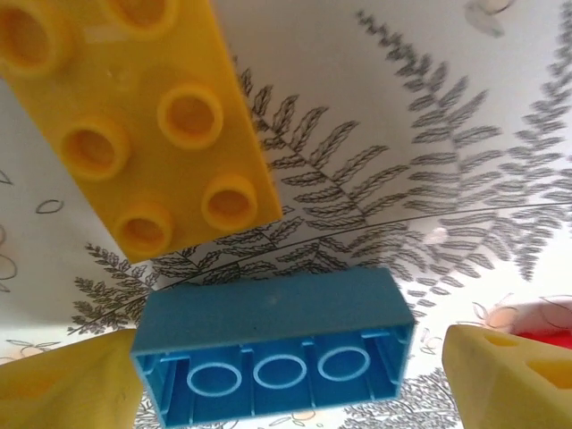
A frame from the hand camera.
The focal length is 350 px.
1. How much do I need to move up or down, in my own frame, to center the gripper on the yellow lego at 126,82? Reply in plain English.
Approximately 67 mm up.
2. How much do I need to move up or down, in my own frame, to center the gripper on the blue brick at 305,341? Reply in plain English.
Approximately 8 mm up.
3. Looking at the image, does the yellow lego at 126,82 sit to the right of the end effector? Reply YES or NO.
NO.
